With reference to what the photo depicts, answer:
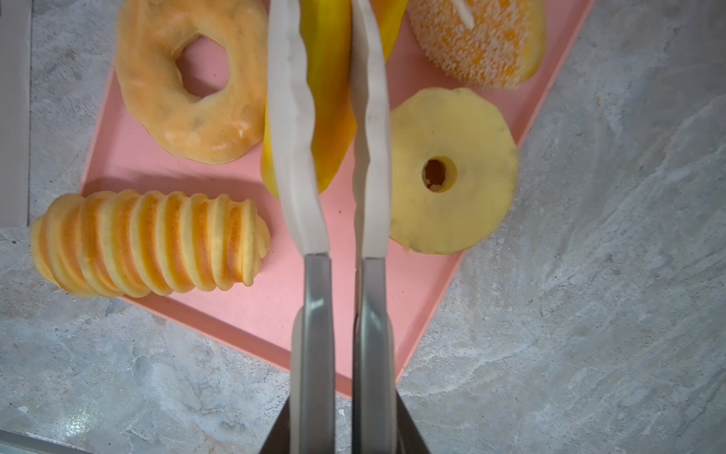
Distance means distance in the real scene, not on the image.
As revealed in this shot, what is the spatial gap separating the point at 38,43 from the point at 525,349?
425 mm

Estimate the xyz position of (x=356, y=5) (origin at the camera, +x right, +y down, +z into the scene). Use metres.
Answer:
(-0.003, -0.067, 0.093)

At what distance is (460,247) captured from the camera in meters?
0.166

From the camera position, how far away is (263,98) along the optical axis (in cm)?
16.9

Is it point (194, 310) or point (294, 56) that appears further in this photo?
point (194, 310)

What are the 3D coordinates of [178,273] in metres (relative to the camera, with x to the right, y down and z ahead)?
(-0.118, 0.028, 0.161)

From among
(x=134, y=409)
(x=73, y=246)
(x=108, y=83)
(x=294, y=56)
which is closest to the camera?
(x=294, y=56)

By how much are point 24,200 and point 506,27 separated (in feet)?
1.104

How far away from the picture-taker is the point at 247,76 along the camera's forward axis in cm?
16.5

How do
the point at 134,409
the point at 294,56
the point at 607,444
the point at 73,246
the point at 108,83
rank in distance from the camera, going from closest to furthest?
1. the point at 294,56
2. the point at 73,246
3. the point at 108,83
4. the point at 134,409
5. the point at 607,444

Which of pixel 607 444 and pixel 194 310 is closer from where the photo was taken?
pixel 194 310

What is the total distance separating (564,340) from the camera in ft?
0.769

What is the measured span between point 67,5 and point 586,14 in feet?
1.125

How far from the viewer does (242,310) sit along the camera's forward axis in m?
0.205

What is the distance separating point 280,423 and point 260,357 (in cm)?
15.8

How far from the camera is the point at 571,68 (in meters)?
0.213

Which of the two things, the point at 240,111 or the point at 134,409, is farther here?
the point at 134,409

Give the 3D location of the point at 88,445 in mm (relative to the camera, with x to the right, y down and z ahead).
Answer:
(-248, 183, 208)

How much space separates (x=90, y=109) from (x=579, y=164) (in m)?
0.362

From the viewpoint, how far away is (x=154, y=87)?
0.531ft

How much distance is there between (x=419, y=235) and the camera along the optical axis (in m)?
0.164

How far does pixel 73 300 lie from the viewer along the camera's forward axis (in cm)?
19.6

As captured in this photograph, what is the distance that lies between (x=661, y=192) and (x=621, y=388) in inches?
6.16
